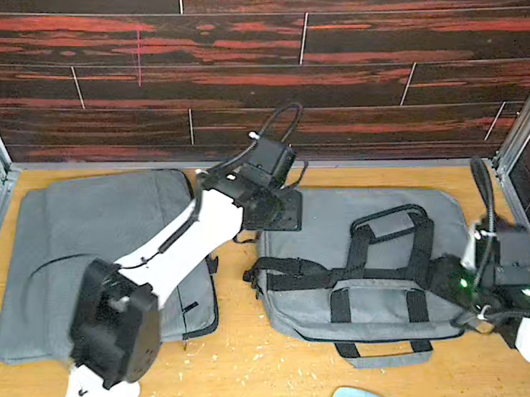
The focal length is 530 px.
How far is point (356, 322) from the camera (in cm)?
92.6
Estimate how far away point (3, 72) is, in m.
1.048
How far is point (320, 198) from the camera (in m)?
1.078
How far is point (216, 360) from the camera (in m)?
0.926
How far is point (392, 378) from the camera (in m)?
0.910
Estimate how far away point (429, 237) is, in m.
1.006
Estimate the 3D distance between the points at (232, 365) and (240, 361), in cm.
1.7
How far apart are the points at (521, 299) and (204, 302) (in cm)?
51.0
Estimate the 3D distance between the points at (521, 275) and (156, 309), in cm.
45.2
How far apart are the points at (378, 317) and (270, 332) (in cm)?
19.4
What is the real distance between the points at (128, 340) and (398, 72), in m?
0.782
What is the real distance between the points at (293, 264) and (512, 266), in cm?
40.7
